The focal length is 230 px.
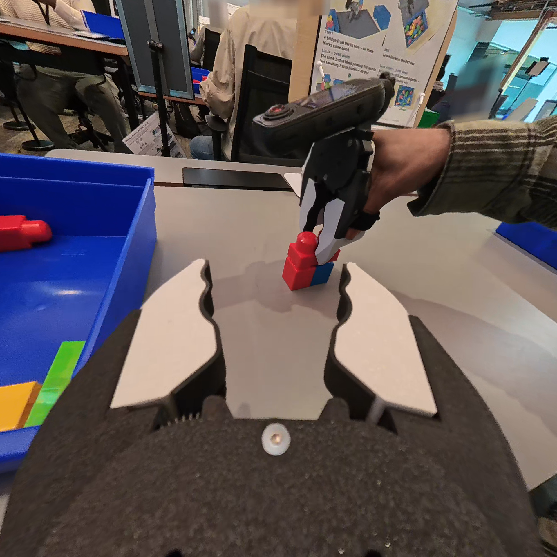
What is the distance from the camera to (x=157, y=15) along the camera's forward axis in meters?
0.83

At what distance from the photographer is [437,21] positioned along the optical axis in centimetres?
44.9

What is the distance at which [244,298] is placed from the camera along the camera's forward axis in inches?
11.99

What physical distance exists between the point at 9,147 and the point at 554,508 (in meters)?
3.55

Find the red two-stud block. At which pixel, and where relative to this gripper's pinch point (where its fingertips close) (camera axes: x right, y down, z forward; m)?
(300, 254), offset (0.028, -0.020, 0.148)

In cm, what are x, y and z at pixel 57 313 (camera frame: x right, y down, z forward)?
(-22.9, 3.7, 24.2)

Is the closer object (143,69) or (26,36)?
(143,69)

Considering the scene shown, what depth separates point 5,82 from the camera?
1.92 metres

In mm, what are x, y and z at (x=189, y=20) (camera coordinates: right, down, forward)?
(-1599, -4636, 4203)

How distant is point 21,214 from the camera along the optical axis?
0.979 feet

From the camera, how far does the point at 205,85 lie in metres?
1.09

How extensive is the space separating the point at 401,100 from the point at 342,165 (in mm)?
451

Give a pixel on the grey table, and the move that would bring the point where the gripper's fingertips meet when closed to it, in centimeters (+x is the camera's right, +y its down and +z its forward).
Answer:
(241, 229), offset (-6.7, -7.9, 27.7)

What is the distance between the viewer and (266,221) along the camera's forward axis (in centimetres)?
45.6

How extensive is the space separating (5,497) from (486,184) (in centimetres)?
44.5

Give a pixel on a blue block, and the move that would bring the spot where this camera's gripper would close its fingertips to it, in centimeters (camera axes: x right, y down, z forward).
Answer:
[323, 273], offset (6.5, 0.3, 19.0)

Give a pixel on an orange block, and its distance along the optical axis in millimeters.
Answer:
(15, 403), 156 millimeters

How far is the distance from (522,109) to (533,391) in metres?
3.33

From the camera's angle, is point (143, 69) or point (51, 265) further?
point (143, 69)

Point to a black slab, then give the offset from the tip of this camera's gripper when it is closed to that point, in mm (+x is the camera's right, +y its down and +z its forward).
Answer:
(235, 180), offset (-105, -228, 426)

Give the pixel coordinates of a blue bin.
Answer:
(144, 241)

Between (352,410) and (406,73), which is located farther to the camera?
(406,73)

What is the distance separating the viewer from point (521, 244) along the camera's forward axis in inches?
22.28
